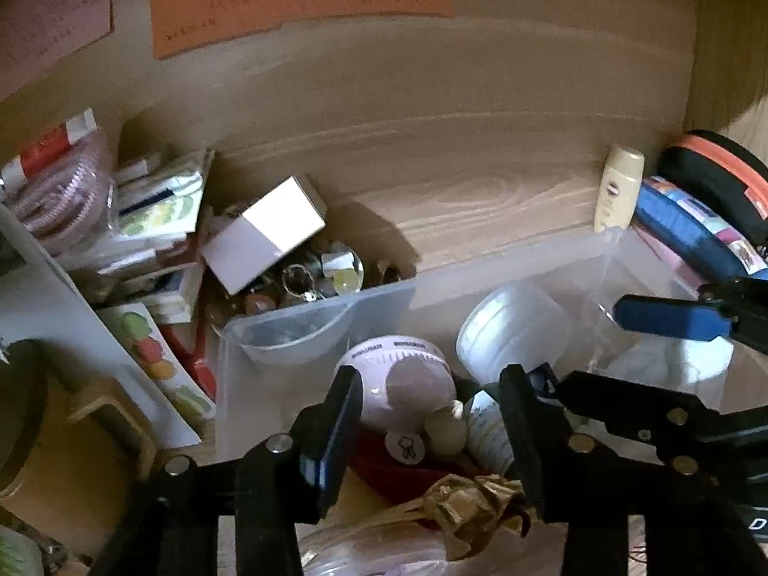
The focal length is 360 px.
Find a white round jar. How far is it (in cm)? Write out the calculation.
Location: (515, 327)
Opposite edges: (471, 375), (553, 300)
Apparent span = sqrt((553 - 471)**2 + (375 - 300)**2) = 111 px
Actual span ~ 6.1 cm
Depth = focal length * actual span / apparent span = 360 * 6.1 / 111 = 19.8 cm
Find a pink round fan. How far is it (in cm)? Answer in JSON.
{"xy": [398, 380], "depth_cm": 15.6}
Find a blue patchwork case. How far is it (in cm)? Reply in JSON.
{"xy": [703, 233], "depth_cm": 25.8}
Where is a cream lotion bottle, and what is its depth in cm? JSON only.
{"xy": [621, 189], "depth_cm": 30.9}
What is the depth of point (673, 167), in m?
0.314
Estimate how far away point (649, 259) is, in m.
0.202
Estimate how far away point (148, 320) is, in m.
0.135
